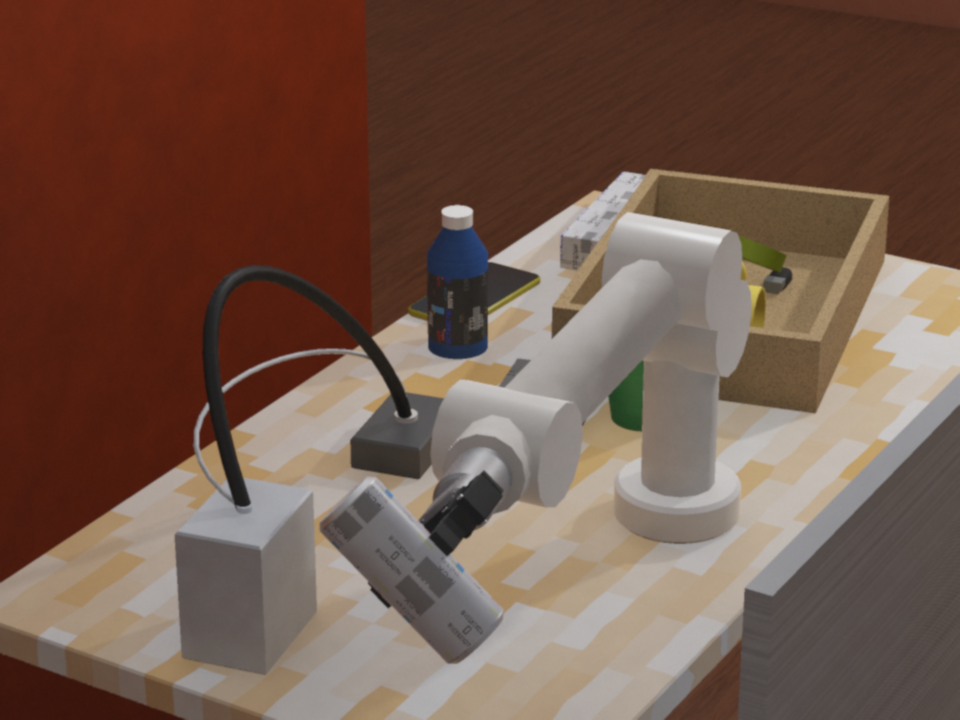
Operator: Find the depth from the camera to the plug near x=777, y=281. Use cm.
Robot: 267 cm.
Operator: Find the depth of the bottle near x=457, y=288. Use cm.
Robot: 251 cm.
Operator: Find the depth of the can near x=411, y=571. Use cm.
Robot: 174 cm.
